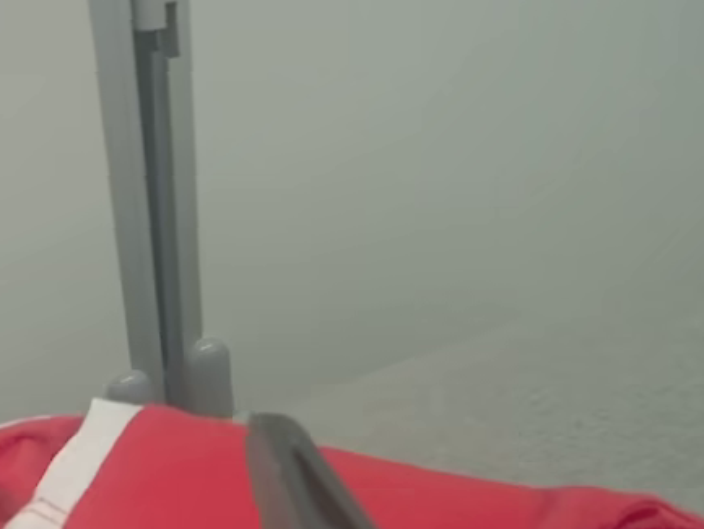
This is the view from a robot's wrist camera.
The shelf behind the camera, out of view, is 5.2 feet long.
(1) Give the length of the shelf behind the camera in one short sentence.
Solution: The shelf is 5.2 feet long.
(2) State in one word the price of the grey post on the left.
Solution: Unknown
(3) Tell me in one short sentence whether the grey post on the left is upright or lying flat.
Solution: The grey post is upright.
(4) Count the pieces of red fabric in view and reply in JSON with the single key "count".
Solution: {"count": 1}
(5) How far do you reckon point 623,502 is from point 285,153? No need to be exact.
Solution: Roughly 44 cm in a straight line.
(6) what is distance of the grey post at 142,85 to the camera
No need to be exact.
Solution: 55 cm.
